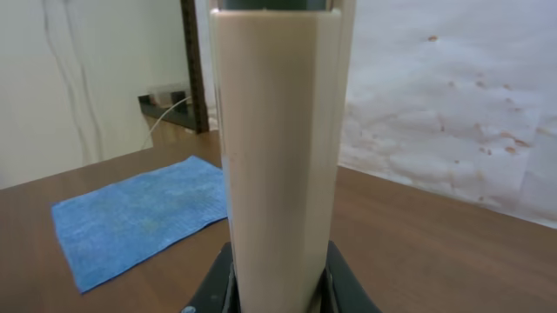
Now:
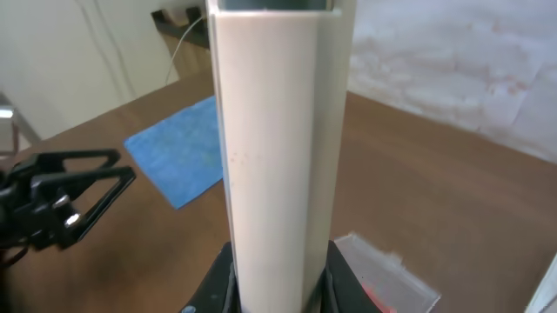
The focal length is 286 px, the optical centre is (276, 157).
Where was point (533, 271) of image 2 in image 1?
out of view
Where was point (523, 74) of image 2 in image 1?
[521, 130]
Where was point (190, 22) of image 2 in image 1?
[173, 103]
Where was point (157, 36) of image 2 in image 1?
[140, 118]
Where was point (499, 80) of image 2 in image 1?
[494, 139]
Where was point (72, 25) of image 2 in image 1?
[54, 100]
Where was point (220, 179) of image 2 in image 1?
[159, 251]
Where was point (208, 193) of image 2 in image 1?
[135, 270]
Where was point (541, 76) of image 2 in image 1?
[543, 132]
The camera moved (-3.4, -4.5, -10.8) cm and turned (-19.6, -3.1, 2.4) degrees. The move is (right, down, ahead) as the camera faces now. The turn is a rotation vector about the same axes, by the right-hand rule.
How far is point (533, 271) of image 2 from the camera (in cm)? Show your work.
In image 1: out of view, so can't triangulate
Estimated depth ≈ 33.8 cm
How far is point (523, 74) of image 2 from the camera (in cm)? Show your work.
In image 1: (521, 130)
Lens distortion: small
With the camera's turn undone = (521, 130) rotated by (19.6, 3.1, -2.4) degrees = (575, 6)
Shift in y = 6 - 74 = -68 px
Pixels from centre = 6 - 157 = -151 px
Depth = (focal length · move down - pixels from centre · move ahead) / shift = (286 · (-4.5) - (-151) · (-10.8)) / (-68) = (-1287 - 1630.8) / (-68) = -2917.8 / (-68) = 42.9 cm
